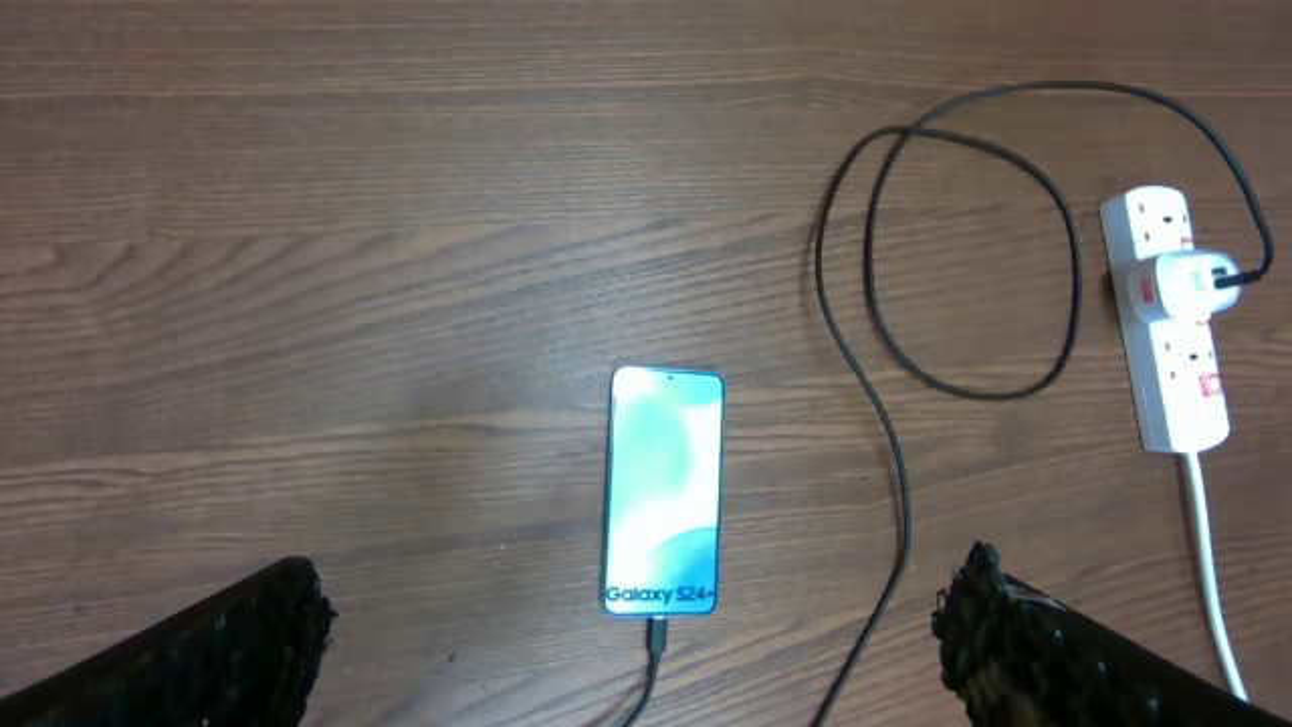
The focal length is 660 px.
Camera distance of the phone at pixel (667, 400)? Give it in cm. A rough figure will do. Around 43 cm
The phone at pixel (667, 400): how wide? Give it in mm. Around 74 mm
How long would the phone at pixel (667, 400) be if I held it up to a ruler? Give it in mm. Around 157 mm
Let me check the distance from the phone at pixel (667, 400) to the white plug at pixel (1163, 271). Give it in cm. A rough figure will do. Around 38 cm
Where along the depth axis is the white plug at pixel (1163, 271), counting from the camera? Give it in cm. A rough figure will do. Around 47 cm
